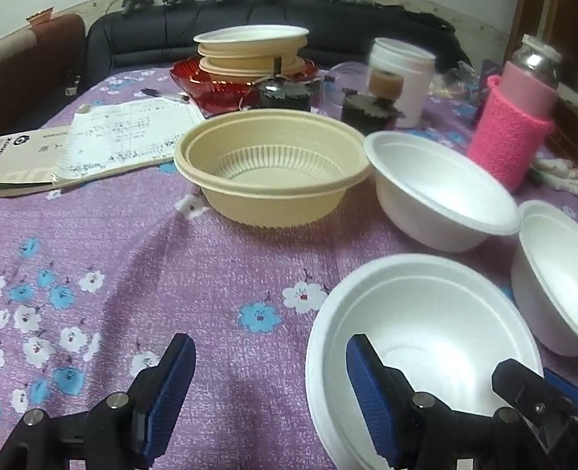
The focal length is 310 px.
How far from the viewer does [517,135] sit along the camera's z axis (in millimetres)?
249

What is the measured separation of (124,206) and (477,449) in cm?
27.0

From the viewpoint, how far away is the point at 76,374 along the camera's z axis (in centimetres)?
13.3

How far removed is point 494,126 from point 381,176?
0.196 meters

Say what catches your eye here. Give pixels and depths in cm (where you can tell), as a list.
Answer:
- white jar [405, 74]
- red dish [210, 94]: 33.9 cm
- beige plastic bowl [274, 165]: 27.9 cm
- pink-sleeved flask [520, 119]: 23.6 cm

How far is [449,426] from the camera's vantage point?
0.060 m

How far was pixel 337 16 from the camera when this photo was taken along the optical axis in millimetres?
1097

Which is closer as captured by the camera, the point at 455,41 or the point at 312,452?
the point at 312,452

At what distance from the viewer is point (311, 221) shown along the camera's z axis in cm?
21.6

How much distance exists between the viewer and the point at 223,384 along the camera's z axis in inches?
5.72

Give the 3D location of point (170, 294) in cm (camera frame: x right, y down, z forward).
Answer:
(-7.3, 3.7, 18.0)

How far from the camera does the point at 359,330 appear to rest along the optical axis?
0.148m

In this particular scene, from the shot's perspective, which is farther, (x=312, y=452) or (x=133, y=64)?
(x=133, y=64)

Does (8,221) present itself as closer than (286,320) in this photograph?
No

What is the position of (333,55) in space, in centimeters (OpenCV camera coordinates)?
(20.3, -78.9, 118.2)

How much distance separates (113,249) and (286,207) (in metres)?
0.128

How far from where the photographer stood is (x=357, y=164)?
0.716ft

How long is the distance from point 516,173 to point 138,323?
0.389 m
